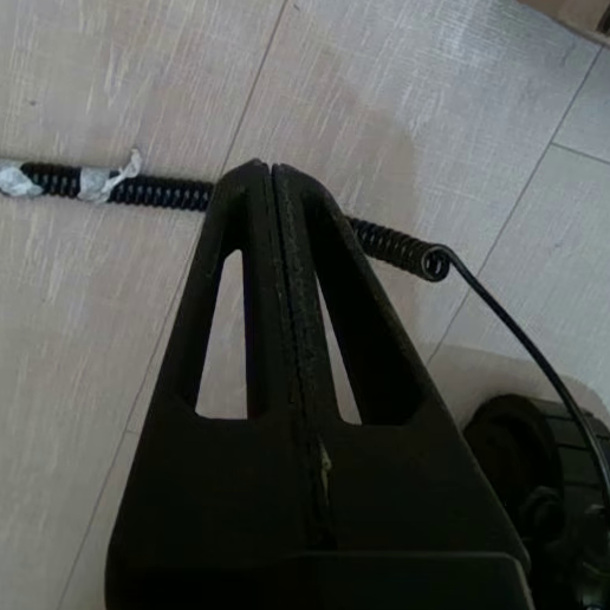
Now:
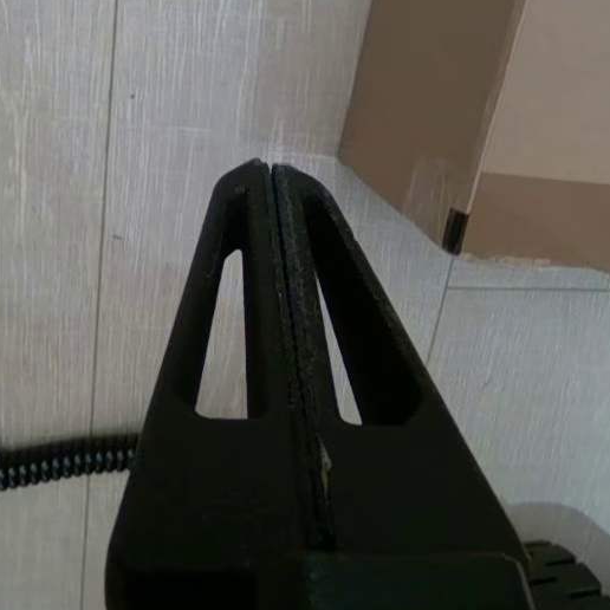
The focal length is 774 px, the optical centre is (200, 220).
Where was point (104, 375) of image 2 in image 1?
[245, 132]
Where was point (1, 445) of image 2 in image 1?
[144, 167]
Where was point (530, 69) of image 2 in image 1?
out of view
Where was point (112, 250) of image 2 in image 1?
[289, 18]
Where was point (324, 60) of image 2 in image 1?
out of view
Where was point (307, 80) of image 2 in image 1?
out of view
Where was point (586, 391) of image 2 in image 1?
out of view
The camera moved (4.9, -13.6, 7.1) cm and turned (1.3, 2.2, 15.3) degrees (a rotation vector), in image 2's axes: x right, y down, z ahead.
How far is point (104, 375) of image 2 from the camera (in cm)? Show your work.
Match in image 1: (245, 132)
Lens distortion: small
Without the rotation = (245, 132) rotated by (-1.3, -2.2, -15.3) degrees = (193, 145)
Parallax in y = 145 - 375 = -230 px
Pixels from centre = 145 - 220 = -75 px
Depth = (focal length * move down - pixels from centre * move ahead) / parallax = (774 * (-13.6) - (-75) * 7.1) / (-230) = (-10526.4 - (-532.5)) / (-230) = -9993.9 / (-230) = 43.5 cm
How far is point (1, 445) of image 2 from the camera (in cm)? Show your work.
Match in image 1: (144, 167)
Lens distortion: small
Without the rotation = (144, 167) rotated by (-1.3, -2.2, -15.3) degrees = (105, 205)
Parallax in y = 205 - 445 = -240 px
Pixels from centre = 205 - 220 = -15 px
Depth = (focal length * move down - pixels from centre * move ahead) / parallax = (774 * (-13.6) - (-15) * 7.1) / (-240) = (-10526.4 - (-106.5)) / (-240) = -10419.9 / (-240) = 43.4 cm
